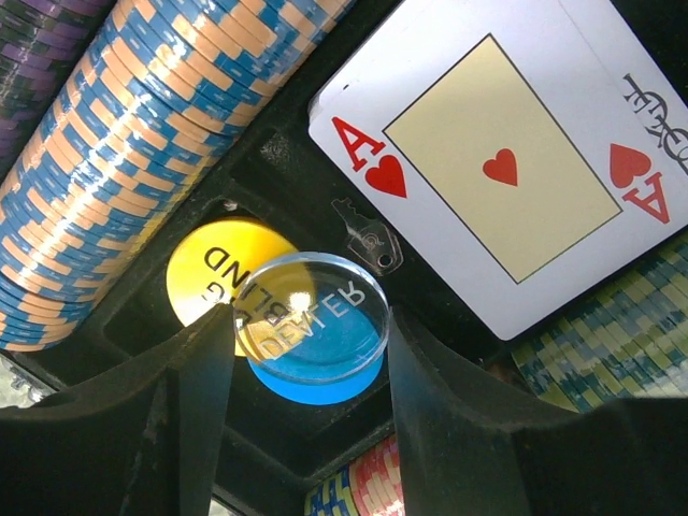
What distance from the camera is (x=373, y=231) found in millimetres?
150

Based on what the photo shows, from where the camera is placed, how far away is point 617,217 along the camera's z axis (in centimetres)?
12.7

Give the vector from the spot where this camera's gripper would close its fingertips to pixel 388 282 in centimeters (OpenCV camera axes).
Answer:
(2.5, -1.0, 0.8)

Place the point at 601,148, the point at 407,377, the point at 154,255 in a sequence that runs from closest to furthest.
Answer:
the point at 407,377, the point at 601,148, the point at 154,255

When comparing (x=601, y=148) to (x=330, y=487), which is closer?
(x=601, y=148)

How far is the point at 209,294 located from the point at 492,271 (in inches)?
3.54

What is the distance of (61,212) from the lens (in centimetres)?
11.1

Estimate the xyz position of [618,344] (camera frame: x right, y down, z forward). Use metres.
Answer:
(0.075, 0.024, 0.129)

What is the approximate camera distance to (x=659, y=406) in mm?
34

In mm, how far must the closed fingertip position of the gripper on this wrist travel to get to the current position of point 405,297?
33

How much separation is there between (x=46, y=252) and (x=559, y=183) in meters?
0.13

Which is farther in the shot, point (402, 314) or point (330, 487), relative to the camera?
point (330, 487)

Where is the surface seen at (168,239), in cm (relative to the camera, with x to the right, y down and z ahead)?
(-5.3, -0.6, 13.8)

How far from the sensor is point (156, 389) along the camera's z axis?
0.08 metres

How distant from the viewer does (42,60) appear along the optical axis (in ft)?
0.36

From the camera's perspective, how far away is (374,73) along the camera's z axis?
0.373 feet

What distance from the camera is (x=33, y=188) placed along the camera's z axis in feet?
0.36

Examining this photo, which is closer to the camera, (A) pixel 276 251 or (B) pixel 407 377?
(B) pixel 407 377

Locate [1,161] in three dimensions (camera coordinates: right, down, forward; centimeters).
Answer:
(-9.5, -2.7, 12.5)

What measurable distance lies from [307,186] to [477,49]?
0.06 metres

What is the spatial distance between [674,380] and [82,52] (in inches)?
6.93

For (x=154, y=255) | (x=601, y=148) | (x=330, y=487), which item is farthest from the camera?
(x=330, y=487)

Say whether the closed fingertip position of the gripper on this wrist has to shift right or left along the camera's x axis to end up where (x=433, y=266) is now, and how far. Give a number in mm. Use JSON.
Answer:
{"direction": "right", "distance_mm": 36}

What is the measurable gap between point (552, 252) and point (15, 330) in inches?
6.05

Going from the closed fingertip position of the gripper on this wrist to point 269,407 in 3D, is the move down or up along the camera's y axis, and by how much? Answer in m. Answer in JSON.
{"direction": "down", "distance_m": 0.042}

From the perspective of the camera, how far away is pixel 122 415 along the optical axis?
0.06 m

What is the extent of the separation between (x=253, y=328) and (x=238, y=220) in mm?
35
